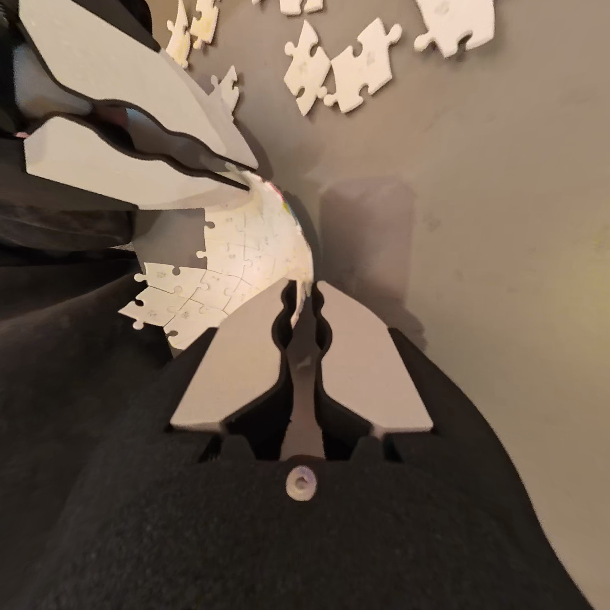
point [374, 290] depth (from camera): 14.6 centimeters
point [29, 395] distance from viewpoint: 20.3 centimeters
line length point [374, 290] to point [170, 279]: 14.8 centimeters
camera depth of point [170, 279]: 19.2 centimeters
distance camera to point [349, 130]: 13.8 centimeters
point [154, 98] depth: 10.8 centimeters
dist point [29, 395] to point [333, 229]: 26.5 centimeters
